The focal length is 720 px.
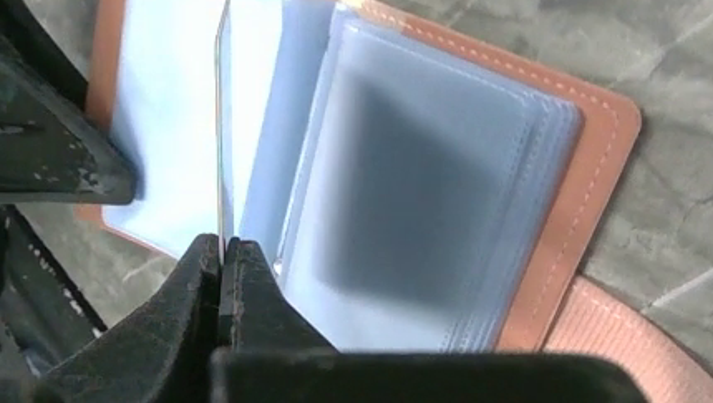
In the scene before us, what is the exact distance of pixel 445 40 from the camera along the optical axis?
176 mm

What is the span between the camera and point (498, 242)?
170mm

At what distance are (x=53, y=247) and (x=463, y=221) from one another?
0.238 metres

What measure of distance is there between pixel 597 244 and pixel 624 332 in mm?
19

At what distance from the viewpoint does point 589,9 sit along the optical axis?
15.6 centimetres

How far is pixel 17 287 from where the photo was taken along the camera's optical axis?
369mm

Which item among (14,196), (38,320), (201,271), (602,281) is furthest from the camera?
(38,320)

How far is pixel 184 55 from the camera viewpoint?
20.8 centimetres

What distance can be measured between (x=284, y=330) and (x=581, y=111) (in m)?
0.091

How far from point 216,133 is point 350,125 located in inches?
1.84

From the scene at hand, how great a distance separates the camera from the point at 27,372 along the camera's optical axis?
1.211ft

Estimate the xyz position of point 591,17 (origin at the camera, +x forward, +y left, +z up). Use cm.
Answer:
(15.6, -4.8, 3.9)

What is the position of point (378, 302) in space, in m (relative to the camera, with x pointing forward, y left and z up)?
(0.192, -0.005, -0.026)

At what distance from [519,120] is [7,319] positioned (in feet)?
1.077

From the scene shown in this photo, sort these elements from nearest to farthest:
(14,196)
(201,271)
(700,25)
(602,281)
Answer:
(201,271), (700,25), (602,281), (14,196)

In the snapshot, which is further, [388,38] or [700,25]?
[388,38]

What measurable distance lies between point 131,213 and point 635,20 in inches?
6.34

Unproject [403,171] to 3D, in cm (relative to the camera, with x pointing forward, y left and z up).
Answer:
(17.9, -1.1, 0.7)

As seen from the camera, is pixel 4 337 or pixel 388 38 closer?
pixel 388 38

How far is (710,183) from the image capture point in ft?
0.489

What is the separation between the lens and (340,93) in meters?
0.185

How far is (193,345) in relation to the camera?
91 mm

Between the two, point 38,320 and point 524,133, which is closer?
point 524,133
